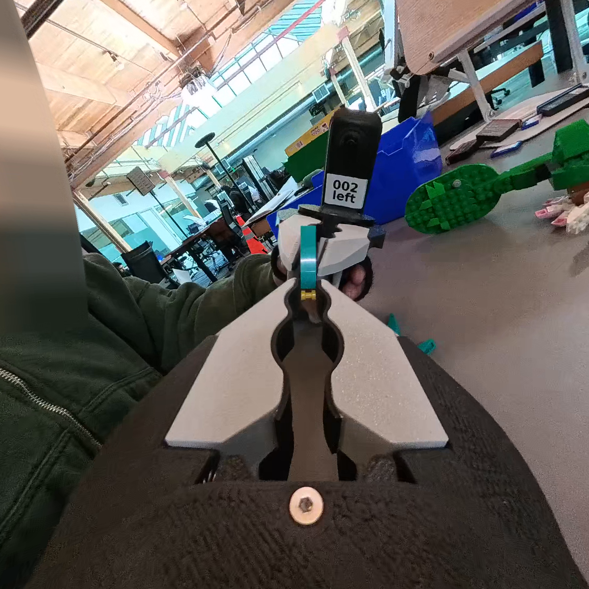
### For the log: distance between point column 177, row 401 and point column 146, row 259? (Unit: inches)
120.1

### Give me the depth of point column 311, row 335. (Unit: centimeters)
32.0

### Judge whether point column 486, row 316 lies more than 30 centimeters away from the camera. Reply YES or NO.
NO

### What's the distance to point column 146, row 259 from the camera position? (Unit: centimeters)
279.0

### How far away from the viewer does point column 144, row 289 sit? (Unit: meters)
0.417

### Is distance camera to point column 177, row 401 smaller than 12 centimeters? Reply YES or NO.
YES

